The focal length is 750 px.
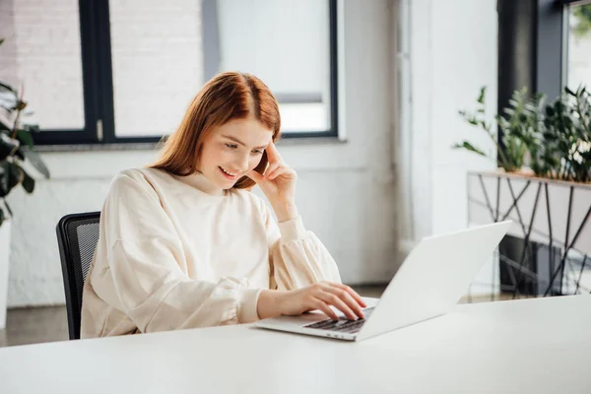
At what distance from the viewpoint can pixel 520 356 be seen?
1140 millimetres

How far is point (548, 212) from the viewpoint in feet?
9.87

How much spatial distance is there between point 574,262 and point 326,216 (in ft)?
4.97

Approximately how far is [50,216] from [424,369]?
358 centimetres

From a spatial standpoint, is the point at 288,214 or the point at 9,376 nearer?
the point at 9,376

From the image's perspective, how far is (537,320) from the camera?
4.45ft

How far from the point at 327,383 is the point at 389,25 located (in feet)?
12.7

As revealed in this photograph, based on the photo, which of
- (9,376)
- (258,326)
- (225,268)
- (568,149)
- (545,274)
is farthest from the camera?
(545,274)

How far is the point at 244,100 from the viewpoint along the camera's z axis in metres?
1.62

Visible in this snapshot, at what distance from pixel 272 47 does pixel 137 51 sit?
803mm

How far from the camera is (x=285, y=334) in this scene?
1.25 metres

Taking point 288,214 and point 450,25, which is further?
point 450,25

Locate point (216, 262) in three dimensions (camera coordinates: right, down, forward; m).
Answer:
(-0.18, 0.15, 1.69)

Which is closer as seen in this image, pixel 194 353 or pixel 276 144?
pixel 194 353

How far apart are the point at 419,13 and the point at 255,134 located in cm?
295

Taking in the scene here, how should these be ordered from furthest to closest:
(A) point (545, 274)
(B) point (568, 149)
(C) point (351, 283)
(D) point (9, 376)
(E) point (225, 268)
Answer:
(C) point (351, 283) > (A) point (545, 274) > (B) point (568, 149) > (E) point (225, 268) > (D) point (9, 376)

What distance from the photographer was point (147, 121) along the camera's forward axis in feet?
14.7

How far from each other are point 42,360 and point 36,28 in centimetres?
351

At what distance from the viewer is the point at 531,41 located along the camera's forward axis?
3885 millimetres

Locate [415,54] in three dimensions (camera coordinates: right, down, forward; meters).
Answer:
(0.69, -0.82, 4.36)

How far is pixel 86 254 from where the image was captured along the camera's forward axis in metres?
1.64

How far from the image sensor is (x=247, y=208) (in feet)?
5.87

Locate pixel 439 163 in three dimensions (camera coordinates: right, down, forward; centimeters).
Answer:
(83, -20, 432)
